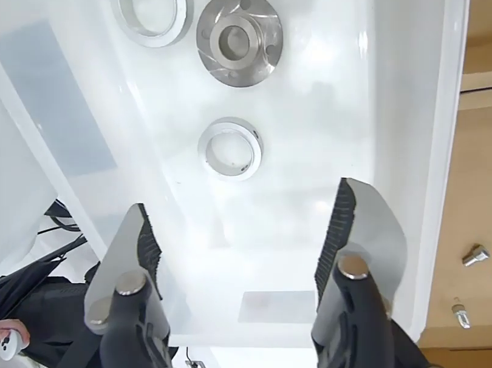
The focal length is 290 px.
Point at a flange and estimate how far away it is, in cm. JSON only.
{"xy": [262, 31], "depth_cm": 17.4}
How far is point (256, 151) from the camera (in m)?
0.220
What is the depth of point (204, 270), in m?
0.319
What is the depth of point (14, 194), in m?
0.286
